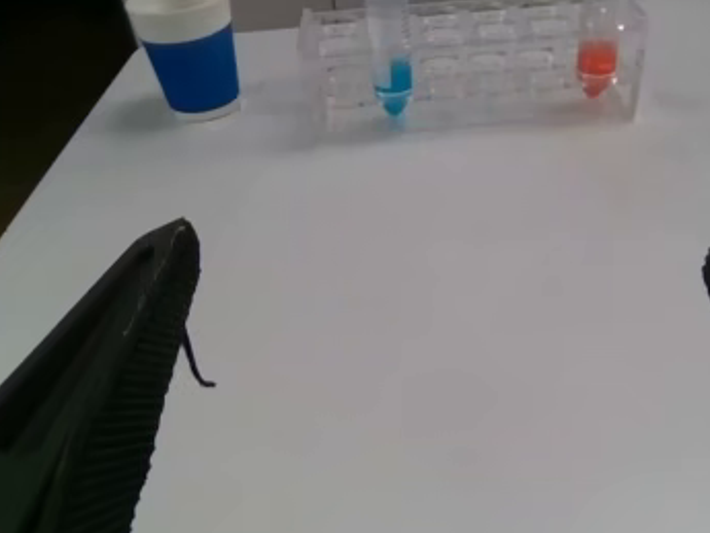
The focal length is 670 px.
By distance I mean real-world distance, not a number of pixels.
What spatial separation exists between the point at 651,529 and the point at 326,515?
0.13 meters

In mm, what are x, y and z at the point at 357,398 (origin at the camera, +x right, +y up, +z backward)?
(1, -62, -313)

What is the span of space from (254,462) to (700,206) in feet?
0.97

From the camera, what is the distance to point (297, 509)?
27.4 centimetres

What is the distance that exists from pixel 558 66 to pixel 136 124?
0.34 meters

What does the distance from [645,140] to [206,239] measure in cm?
30.4

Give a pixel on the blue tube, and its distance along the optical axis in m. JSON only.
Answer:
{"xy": [392, 77], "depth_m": 0.469}

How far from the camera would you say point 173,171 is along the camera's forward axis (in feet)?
1.61

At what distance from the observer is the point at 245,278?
38.9 cm

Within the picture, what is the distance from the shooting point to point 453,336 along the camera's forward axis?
0.34 meters

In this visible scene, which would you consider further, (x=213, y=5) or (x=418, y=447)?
(x=213, y=5)

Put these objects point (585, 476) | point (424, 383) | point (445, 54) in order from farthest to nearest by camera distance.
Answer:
1. point (445, 54)
2. point (424, 383)
3. point (585, 476)

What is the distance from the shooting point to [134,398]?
0.09 meters

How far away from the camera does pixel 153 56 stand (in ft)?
1.69

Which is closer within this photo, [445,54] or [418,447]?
[418,447]

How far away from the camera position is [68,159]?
0.52 metres

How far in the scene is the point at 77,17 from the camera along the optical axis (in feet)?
10.64

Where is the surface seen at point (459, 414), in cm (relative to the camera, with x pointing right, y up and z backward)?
(4.8, -6.7, -29.8)
